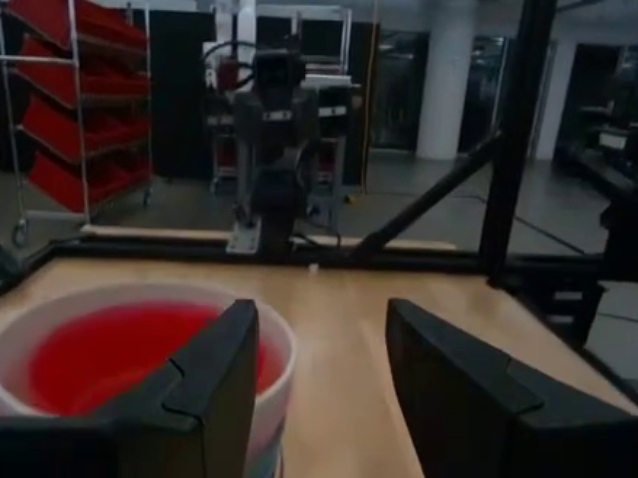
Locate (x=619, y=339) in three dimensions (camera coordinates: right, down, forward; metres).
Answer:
(1.419, 0.475, 2.314)

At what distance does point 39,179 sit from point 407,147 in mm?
3948

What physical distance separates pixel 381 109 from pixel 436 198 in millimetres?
4818

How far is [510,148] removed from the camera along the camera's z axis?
754mm

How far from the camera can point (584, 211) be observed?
478.1 cm

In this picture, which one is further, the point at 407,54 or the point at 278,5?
the point at 407,54

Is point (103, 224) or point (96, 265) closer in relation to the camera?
point (96, 265)

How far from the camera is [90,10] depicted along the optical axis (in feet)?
8.930

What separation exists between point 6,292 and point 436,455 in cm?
67.4

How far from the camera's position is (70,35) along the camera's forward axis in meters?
2.487

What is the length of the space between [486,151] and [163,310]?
2.049 feet

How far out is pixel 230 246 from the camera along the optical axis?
79.7 cm

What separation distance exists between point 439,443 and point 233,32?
2.889 metres

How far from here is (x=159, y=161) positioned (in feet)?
14.290

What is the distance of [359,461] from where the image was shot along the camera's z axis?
1.220 feet

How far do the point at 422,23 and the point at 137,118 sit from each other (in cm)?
330.9

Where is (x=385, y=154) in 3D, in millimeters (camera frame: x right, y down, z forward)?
(768, -981, 5556)

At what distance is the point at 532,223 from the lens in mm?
4199

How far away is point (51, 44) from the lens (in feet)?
8.343

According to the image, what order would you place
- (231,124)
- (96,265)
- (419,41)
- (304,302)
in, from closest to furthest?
(231,124) → (304,302) → (96,265) → (419,41)

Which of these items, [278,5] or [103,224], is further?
[278,5]

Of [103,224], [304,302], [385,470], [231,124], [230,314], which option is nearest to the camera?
[230,314]

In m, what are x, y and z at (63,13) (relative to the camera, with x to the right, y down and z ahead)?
(-1.410, -1.243, 2.481)
